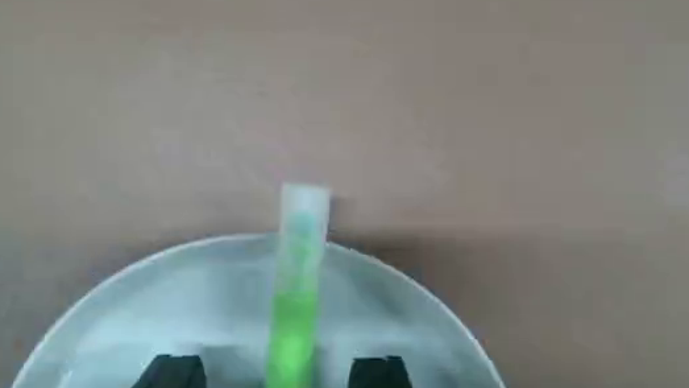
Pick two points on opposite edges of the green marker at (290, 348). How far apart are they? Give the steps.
Real size ≈ 1.5 cm
Opposite edges: (269, 346), (312, 350)
Apparent size = sqrt((312 - 269)^2 + (350 - 346)^2) = 43 px
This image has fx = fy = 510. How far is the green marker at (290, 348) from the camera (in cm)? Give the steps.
Distance from the camera = focal length * real size / apparent size = 510 * 1.5 / 43 = 17.8 cm
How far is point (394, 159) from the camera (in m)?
0.196
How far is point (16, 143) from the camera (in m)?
0.190
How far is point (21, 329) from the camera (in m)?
0.190
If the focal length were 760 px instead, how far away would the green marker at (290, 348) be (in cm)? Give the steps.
Distance from the camera = focal length * real size / apparent size = 760 * 1.5 / 43 = 26.5 cm
